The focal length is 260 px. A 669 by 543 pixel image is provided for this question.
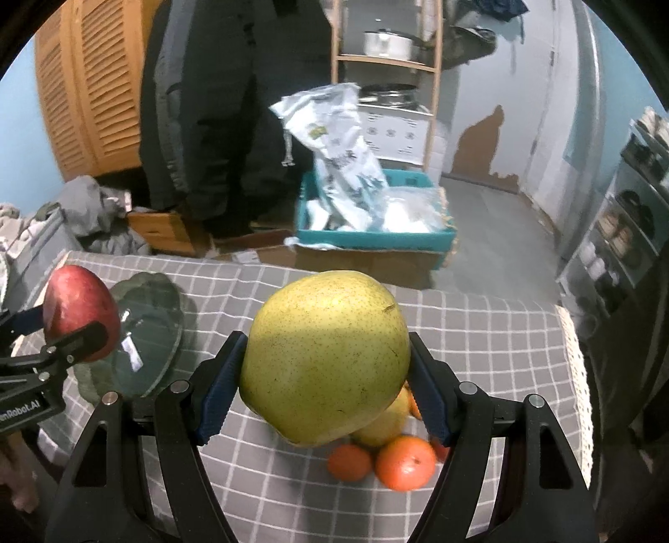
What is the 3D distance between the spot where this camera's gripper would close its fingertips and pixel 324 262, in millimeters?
449

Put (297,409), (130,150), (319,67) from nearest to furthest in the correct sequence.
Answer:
(297,409) → (319,67) → (130,150)

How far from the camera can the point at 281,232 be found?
83.0 centimetres

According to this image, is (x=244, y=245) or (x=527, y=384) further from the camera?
(x=244, y=245)

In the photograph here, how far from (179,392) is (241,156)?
0.66 m

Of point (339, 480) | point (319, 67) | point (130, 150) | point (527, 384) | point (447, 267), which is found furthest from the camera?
point (447, 267)

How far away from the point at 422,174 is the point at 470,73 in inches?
40.92

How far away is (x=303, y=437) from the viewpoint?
8.0 cm

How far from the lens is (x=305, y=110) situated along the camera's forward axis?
1.485 feet

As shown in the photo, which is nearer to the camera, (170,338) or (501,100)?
(170,338)

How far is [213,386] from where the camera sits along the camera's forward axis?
0.07 m

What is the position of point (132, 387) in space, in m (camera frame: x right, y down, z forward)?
(-0.285, 0.175, 0.277)

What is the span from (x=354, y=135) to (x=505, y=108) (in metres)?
1.30

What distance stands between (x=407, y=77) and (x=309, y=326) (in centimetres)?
104.8

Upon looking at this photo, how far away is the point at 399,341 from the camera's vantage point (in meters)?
0.09

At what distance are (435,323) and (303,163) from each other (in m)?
0.49

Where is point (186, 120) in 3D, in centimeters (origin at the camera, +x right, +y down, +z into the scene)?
(-30.2, -33.0, 44.0)

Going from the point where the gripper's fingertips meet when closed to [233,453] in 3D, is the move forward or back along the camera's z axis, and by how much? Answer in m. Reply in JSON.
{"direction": "forward", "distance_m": 0.097}

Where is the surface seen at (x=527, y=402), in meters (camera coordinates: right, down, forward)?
(0.072, 0.046, 0.060)

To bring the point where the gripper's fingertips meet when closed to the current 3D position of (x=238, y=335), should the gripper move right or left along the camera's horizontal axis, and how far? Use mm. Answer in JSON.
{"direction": "left", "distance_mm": 36}

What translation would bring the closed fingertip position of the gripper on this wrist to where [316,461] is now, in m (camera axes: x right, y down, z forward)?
(-0.009, 0.180, 0.105)

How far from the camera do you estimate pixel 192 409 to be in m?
0.06

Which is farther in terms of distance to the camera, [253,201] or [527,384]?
[253,201]

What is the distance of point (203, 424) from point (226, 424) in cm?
24.5

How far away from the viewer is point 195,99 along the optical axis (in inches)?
16.35

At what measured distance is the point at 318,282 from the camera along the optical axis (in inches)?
3.98

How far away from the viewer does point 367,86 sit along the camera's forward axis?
73.1cm
